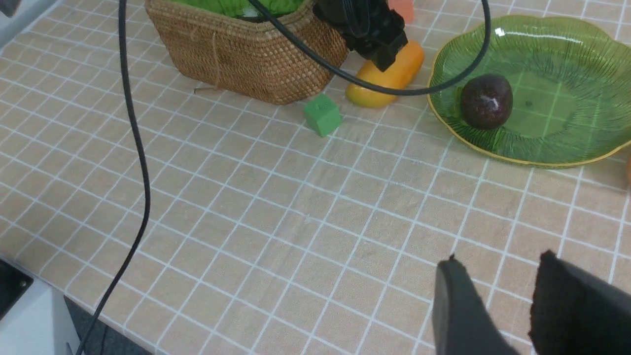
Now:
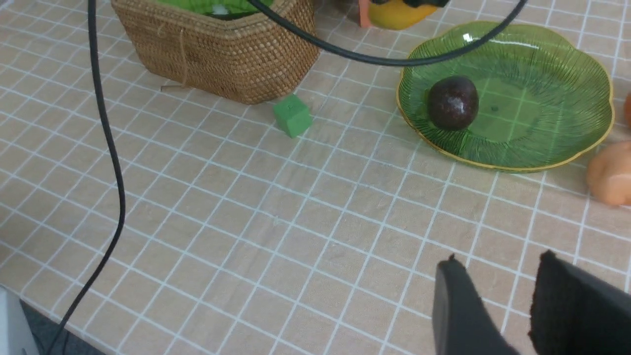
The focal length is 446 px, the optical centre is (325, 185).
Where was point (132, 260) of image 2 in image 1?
[169, 258]
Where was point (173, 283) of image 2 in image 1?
[208, 280]
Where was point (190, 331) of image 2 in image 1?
[226, 327]
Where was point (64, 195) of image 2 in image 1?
[103, 196]
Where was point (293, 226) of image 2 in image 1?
[324, 224]
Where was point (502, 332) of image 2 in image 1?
hidden
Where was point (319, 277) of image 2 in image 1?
[350, 274]
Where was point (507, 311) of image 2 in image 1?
hidden
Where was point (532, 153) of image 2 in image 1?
[568, 148]
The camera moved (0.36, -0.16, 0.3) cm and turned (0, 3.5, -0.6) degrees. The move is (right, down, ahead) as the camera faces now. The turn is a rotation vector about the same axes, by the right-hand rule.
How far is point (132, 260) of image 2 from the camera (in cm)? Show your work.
In image 1: (169, 258)
Lens distortion: small
Without the rotation = (169, 258) rotated by (0, -3.5, 0.6) degrees = (137, 258)
Parallax in x = 137 − 132 = 5 px, too small to triangulate
Depth by eye ≈ 51.0 cm
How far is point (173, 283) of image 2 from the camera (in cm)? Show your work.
In image 1: (208, 280)
Lens distortion: small
Without the rotation = (208, 280) rotated by (0, -3.5, 0.6) degrees = (177, 280)
Parallax in x = 177 − 173 = 4 px, too small to triangulate
Depth by eye ≈ 48.8 cm
